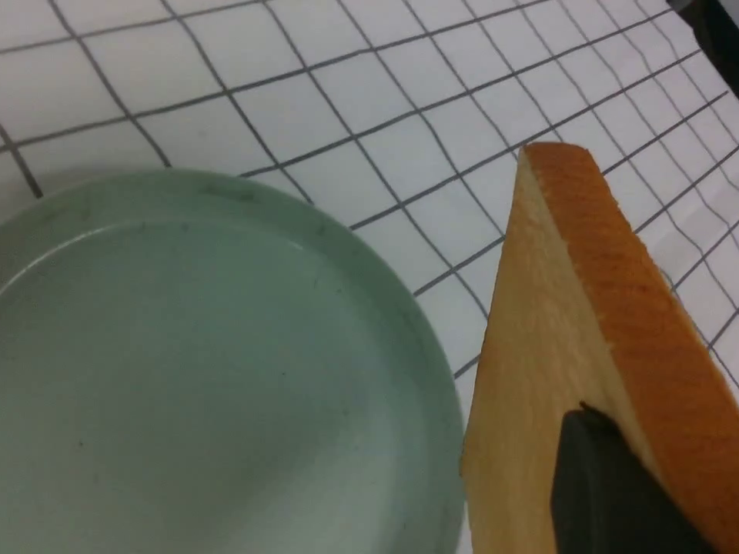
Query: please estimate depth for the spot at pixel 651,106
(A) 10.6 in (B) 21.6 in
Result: B
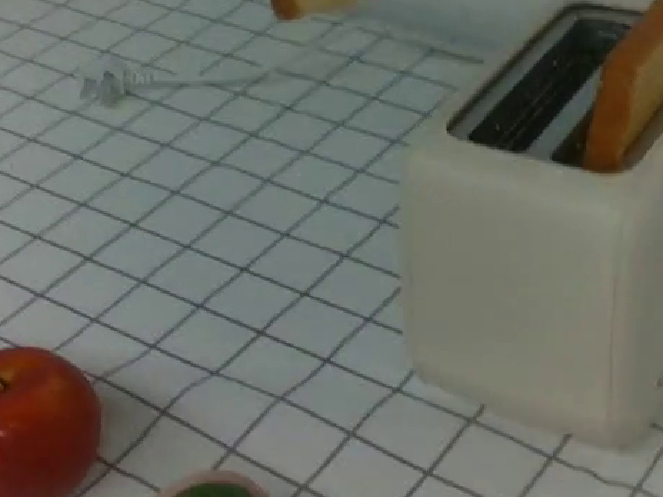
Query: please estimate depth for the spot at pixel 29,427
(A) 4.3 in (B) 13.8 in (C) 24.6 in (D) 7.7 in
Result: C
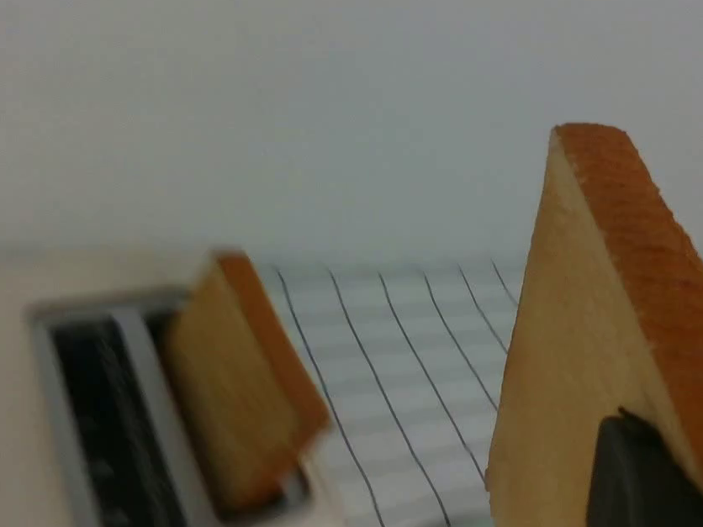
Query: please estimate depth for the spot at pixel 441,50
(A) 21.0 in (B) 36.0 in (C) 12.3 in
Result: A
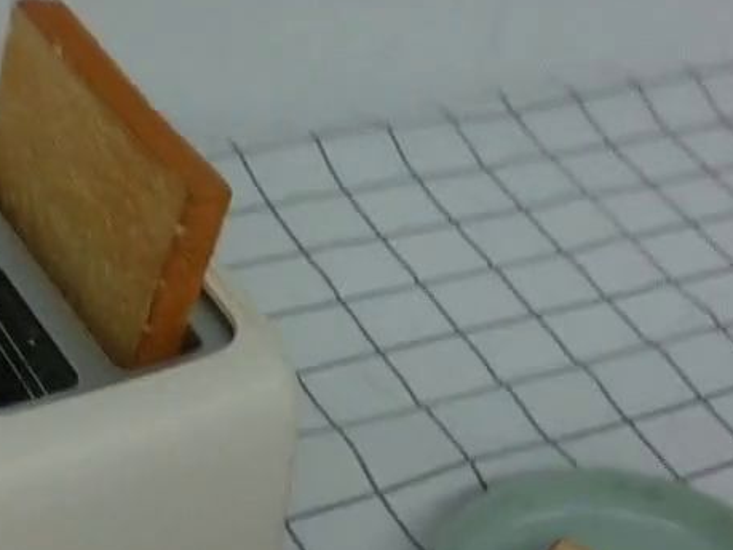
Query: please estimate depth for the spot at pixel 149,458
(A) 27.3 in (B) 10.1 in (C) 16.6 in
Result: C
